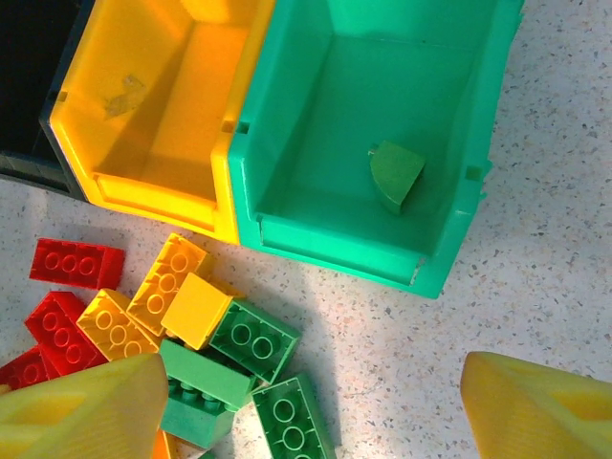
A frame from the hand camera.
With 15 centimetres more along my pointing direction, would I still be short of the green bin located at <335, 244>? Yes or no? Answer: no
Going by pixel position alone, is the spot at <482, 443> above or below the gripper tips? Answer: below
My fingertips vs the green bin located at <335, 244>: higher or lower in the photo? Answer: lower
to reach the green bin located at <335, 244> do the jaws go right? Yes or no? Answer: yes
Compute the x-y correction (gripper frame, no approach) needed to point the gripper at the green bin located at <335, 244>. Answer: right: 1.3 centimetres and down: 2.5 centimetres
